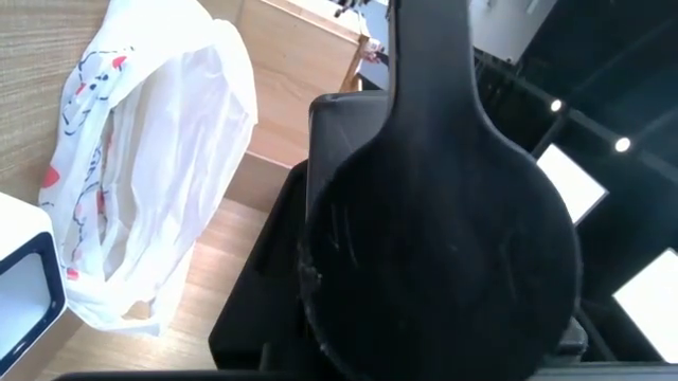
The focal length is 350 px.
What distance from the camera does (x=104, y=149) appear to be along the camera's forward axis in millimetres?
388

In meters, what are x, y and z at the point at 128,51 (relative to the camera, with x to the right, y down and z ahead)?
(-0.176, -0.114, 0.286)

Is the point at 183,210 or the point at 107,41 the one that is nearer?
the point at 107,41

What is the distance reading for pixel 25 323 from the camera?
257 millimetres

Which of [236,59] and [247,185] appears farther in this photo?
[247,185]

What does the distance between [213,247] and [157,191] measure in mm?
290

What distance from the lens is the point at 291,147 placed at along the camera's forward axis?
829mm

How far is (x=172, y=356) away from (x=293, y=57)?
1.956ft

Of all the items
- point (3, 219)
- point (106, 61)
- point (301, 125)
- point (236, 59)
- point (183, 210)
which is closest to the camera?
point (3, 219)

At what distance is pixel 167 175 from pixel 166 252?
4.42 inches

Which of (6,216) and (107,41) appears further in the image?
(107,41)

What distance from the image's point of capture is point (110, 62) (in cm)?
28.3

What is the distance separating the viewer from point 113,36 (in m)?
0.29

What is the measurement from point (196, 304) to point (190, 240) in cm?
17.6

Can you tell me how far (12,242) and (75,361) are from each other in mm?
335

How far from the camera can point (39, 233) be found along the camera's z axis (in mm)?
247

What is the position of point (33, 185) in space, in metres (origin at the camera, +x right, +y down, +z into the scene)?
(-0.274, -0.002, 0.306)

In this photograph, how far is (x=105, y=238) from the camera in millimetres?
458

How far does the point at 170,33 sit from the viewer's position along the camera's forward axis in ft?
0.98

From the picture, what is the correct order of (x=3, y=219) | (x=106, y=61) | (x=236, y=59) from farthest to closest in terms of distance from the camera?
(x=236, y=59)
(x=106, y=61)
(x=3, y=219)

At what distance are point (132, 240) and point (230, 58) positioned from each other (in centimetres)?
29.8

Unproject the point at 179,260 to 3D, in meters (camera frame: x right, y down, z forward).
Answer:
(-0.225, 0.102, 0.484)

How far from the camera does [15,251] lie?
0.23m
